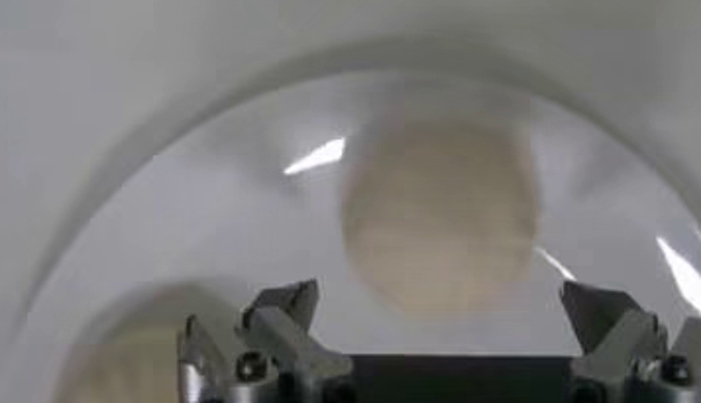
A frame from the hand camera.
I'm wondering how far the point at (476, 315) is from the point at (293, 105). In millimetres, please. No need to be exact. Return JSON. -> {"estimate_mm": 122}
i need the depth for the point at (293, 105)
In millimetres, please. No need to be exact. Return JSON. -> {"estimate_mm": 267}
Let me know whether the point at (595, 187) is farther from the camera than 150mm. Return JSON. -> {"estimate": true}
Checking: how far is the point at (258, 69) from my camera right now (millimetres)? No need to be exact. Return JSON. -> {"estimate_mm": 292}
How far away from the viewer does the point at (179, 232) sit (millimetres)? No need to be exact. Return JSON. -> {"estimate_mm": 275}
